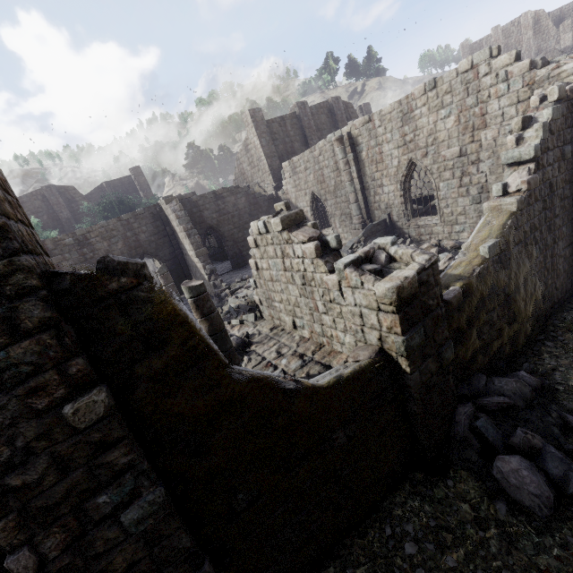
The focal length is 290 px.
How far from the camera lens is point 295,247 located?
762 cm

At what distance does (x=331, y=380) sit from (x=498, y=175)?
455 inches

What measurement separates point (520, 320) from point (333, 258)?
5961mm

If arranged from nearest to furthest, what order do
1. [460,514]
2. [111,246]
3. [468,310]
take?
1. [460,514]
2. [468,310]
3. [111,246]

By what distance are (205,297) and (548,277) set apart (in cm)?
1066

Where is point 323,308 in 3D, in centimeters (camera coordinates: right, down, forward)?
(100, 59, 772)

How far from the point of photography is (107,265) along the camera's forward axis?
3.38 m

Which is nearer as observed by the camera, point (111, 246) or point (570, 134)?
point (570, 134)

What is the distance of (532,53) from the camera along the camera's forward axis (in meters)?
52.0

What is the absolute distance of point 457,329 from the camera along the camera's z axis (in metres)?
6.77

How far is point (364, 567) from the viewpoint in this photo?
4988 mm

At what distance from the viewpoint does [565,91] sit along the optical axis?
26.9 feet

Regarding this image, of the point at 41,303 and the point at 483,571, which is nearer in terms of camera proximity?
the point at 41,303

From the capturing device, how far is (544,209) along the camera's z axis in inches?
340

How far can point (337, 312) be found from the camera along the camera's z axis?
7.22m

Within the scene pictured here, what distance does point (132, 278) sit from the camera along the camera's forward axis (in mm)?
3322

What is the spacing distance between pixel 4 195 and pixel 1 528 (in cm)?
323

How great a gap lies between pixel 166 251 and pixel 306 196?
1145 cm

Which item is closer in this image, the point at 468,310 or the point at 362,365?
the point at 362,365

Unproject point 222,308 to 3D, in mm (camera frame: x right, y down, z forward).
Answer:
(-3208, 1099, 14359)

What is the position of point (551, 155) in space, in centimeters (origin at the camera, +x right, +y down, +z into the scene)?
(781, -386, 843)

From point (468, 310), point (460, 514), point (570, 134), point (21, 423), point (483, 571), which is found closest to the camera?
point (21, 423)

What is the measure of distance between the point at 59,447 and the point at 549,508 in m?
7.41
